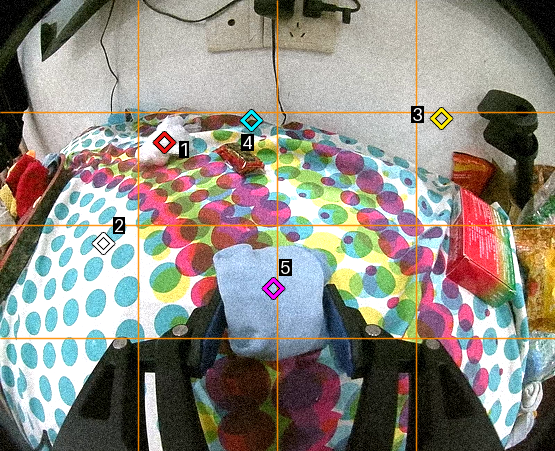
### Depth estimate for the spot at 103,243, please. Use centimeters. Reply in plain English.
About 14.9 centimeters from the camera.

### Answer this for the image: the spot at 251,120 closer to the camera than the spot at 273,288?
No.

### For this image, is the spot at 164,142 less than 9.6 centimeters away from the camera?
No.

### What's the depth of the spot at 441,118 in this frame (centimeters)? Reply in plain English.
17.6 centimeters.

